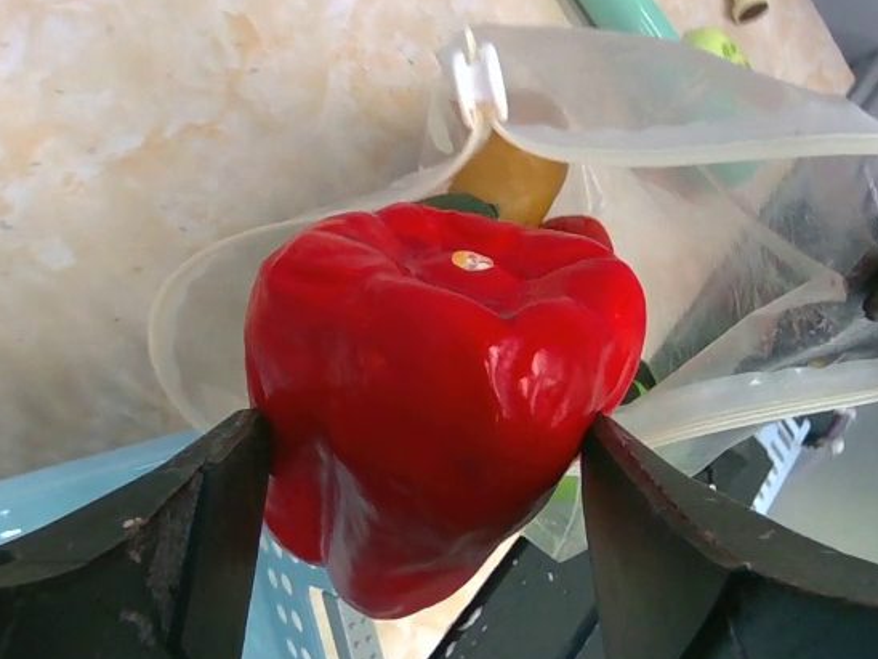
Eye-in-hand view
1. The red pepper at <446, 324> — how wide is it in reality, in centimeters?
It measures about 6.4 centimeters.
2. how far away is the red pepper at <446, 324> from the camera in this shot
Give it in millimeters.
The depth is 105 millimeters.
